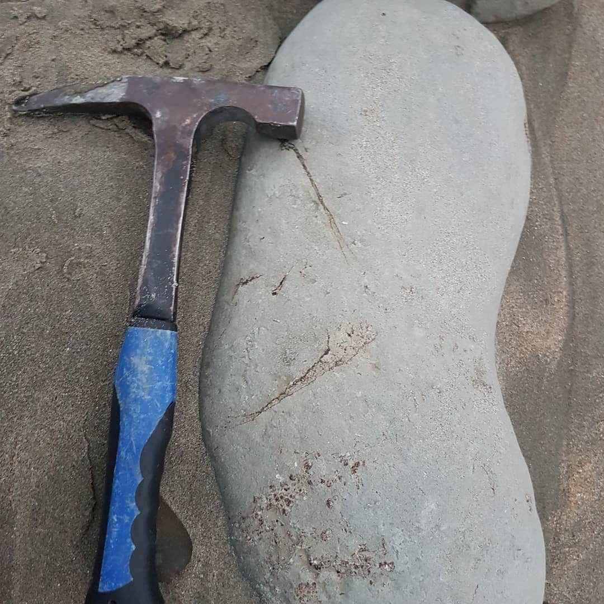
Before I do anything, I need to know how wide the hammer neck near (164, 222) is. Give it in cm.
2.0 centimeters.
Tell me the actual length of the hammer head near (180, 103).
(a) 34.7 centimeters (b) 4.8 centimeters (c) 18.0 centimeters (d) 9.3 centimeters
(c) 18.0 centimeters
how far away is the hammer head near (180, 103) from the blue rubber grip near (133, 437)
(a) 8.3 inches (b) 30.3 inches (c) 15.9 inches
(a) 8.3 inches
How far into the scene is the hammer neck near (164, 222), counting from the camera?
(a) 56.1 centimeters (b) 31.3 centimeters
(a) 56.1 centimeters
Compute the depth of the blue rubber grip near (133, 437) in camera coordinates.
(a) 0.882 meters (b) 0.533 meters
(b) 0.533 meters
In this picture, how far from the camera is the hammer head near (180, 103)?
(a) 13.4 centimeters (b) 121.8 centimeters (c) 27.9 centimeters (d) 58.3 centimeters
(d) 58.3 centimeters
